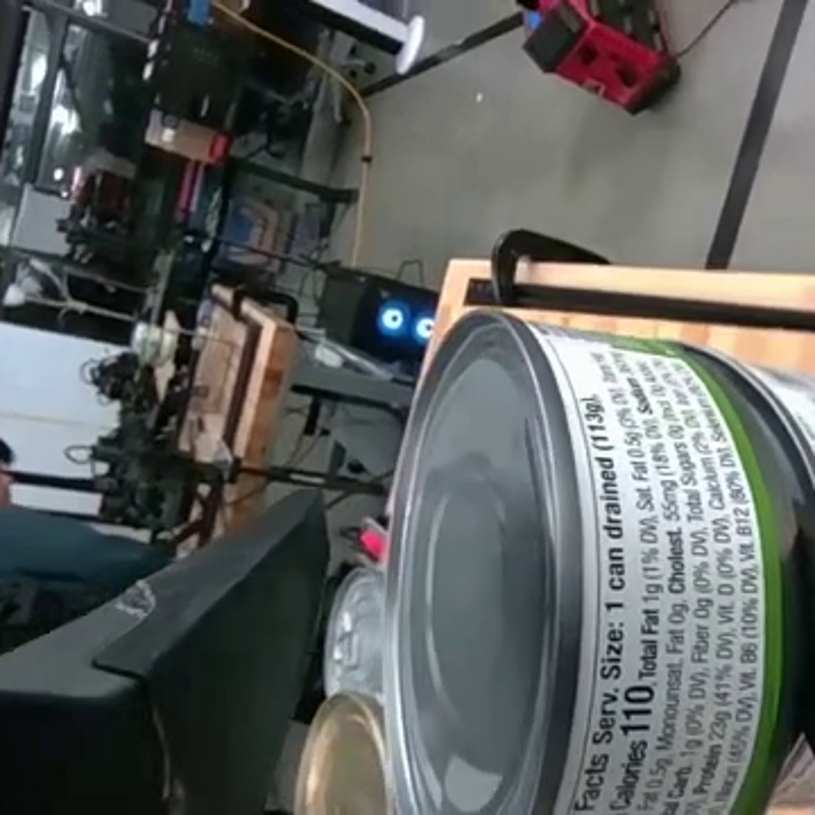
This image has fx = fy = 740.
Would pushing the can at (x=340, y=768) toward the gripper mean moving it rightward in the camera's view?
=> yes
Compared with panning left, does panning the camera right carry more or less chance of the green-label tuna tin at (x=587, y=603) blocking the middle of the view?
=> more
